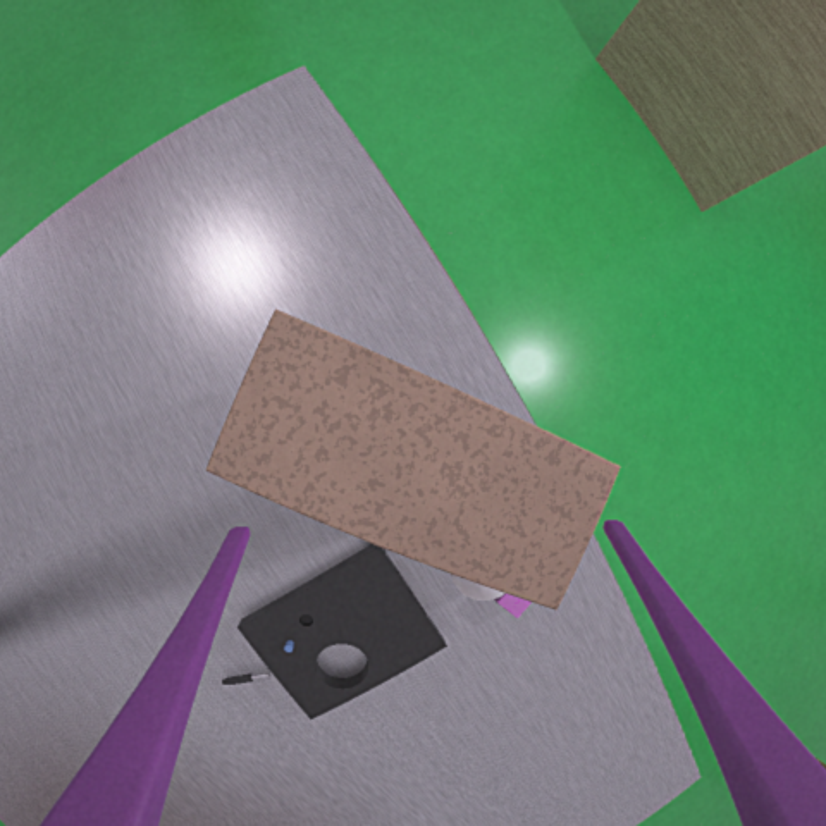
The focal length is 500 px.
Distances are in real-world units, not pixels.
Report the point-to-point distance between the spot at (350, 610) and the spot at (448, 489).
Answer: 263 mm
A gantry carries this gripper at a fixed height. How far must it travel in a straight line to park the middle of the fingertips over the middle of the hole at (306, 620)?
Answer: 152 mm
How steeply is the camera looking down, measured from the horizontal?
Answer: 82 deg
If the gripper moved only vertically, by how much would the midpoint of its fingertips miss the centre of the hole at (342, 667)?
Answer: 189 mm
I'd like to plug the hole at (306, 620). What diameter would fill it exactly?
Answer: 12 mm
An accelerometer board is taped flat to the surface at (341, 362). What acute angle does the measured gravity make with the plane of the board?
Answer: 90 deg
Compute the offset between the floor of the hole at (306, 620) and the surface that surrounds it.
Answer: 7 mm
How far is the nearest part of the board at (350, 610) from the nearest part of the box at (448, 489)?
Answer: 49 mm
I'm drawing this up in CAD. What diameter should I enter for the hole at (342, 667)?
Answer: 46 mm
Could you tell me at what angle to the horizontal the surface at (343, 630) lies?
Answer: 0 deg
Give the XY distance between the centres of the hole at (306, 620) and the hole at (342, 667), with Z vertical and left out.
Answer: 54 mm
